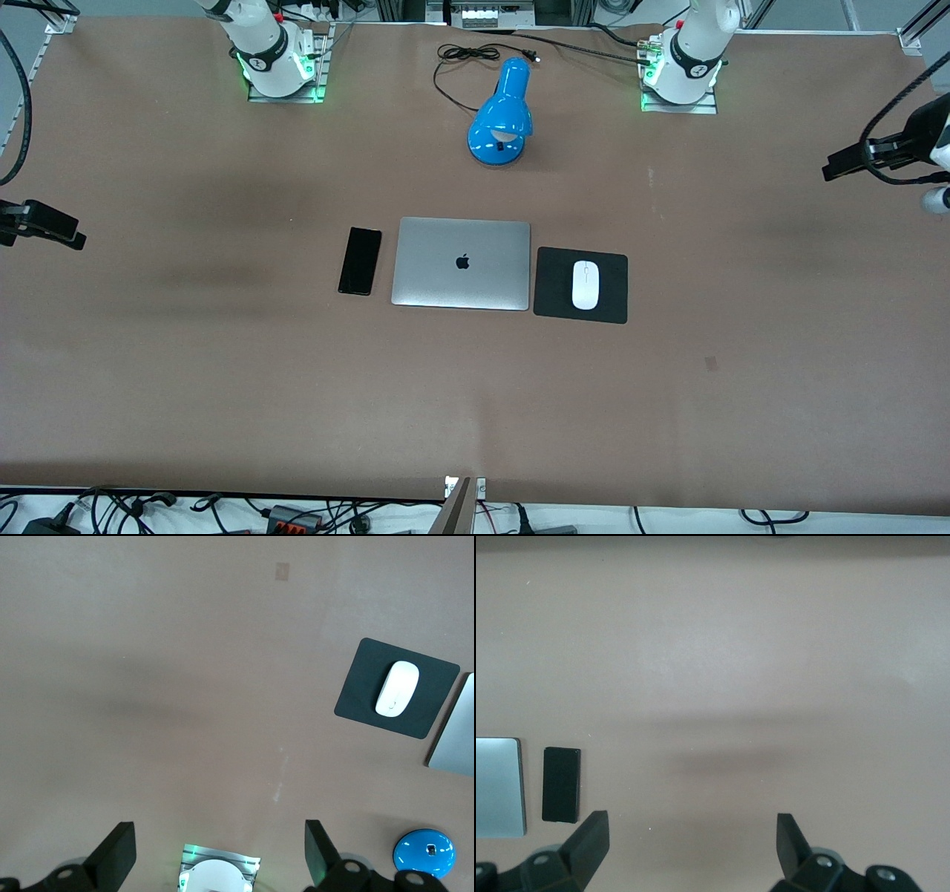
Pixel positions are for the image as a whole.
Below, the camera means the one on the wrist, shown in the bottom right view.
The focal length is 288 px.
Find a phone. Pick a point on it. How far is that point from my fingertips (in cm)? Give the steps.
Where the fingertips would meet: at (696, 819), depth: about 16.4 cm
Phone: at (561, 784), depth: about 58.5 cm
Forward = object depth - fingertip depth = 58.5 - 16.4 = 42.1 cm
Right of the fingertips: about -30.4 cm
Down from the fingertips: about 8.3 cm
Total distance = sqrt(forward^2 + right^2 + down^2) = sqrt(42.1^2 + (-30.4)^2 + 8.3^2) = 52.6 cm
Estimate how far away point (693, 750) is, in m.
0.59
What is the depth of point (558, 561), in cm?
54.2
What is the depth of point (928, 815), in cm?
61.0
